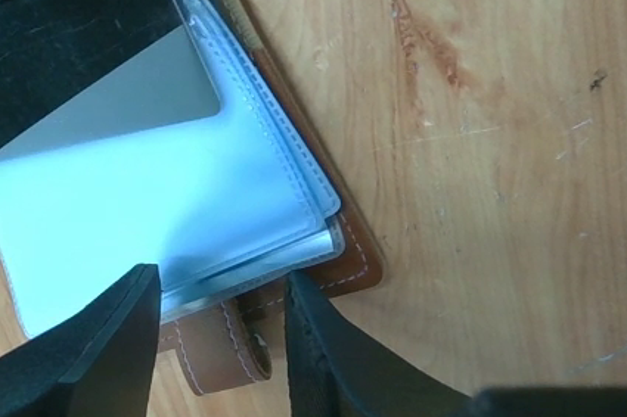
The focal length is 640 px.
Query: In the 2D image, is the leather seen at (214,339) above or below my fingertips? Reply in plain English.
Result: In the 2D image, the leather seen at (214,339) is below the fingertips.
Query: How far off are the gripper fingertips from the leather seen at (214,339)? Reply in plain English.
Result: The distance from the fingertips to the leather seen at (214,339) is 1.7 cm.
